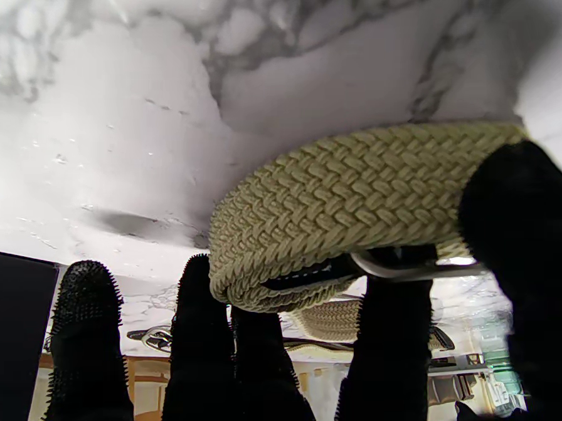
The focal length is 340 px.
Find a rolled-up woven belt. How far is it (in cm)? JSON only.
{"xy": [360, 193], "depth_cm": 8.2}
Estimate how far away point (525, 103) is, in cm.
9.4
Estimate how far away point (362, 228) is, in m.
0.083
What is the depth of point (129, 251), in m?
0.164
